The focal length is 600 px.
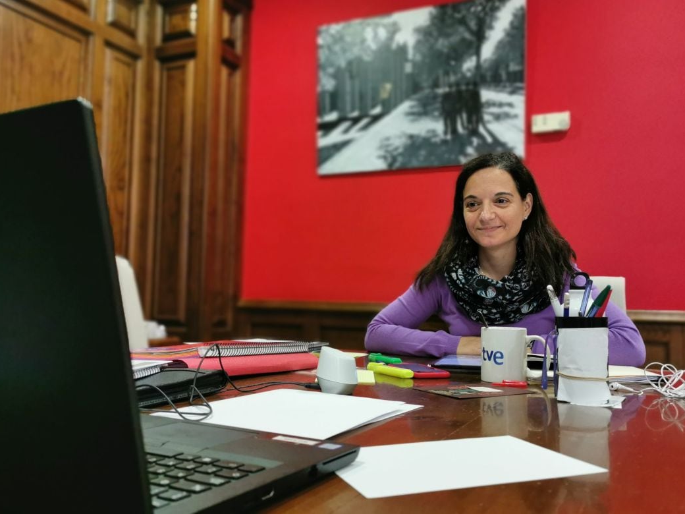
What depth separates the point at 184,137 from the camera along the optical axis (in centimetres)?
323

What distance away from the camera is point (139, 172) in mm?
3212

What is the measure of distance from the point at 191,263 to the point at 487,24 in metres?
1.93

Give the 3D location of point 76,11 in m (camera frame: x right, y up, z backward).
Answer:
(-1.25, 1.16, -2.80)

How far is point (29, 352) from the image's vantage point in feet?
1.24

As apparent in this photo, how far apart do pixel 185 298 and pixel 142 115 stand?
1022 millimetres

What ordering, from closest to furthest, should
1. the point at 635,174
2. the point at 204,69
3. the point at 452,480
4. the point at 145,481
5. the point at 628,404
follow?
1. the point at 145,481
2. the point at 452,480
3. the point at 628,404
4. the point at 635,174
5. the point at 204,69

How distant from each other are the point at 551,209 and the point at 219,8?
79.2 inches

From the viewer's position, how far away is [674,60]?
8.51 ft

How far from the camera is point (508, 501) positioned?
0.45m

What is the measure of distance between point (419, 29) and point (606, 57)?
35.4 inches

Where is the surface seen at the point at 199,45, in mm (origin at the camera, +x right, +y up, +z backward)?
(-764, 1131, -3184)

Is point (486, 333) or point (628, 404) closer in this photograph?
point (628, 404)

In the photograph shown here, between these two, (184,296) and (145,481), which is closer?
(145,481)

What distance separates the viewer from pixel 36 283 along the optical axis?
36 centimetres

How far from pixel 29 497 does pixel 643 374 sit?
3.59 ft

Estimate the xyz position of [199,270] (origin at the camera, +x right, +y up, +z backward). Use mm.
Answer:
(-760, -72, -3166)

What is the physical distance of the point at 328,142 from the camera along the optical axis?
3.20m

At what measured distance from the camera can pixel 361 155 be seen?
3136mm

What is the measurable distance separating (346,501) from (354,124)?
2845 millimetres

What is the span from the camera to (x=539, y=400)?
921mm

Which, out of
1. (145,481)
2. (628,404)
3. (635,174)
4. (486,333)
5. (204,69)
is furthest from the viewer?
(204,69)

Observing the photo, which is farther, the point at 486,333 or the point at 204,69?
the point at 204,69
